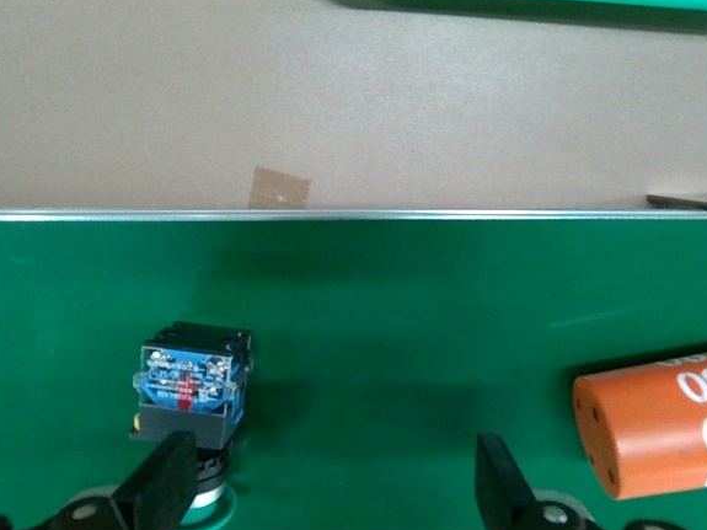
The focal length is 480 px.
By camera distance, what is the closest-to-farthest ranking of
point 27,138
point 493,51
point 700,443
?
point 700,443
point 493,51
point 27,138

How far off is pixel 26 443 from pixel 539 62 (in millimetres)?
292

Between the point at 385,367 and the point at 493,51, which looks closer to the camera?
the point at 385,367

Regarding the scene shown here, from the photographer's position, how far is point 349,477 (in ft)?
0.67

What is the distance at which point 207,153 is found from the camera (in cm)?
24.8

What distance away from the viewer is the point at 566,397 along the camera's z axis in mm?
191

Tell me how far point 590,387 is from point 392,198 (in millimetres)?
129

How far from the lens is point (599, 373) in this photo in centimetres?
18.7

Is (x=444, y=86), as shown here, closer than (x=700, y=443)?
No

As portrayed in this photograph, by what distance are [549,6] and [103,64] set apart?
0.715 ft

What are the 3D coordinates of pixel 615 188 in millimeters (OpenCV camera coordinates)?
(134, -39, 238)

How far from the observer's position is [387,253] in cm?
18.1

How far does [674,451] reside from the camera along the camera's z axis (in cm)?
15.4

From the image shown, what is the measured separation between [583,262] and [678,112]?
0.12m

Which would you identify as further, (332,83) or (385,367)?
(332,83)

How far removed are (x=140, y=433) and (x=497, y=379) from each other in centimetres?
13.9

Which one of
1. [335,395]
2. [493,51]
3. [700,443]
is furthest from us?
[493,51]

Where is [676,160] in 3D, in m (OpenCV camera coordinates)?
(0.163, -0.053, 0.232)

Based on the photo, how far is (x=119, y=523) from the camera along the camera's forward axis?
10.5cm

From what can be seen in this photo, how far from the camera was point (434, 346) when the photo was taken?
189 millimetres

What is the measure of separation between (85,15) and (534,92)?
8.74 inches

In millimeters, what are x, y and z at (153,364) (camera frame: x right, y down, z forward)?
(-71, 36, 172)

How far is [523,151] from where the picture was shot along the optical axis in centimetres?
23.7
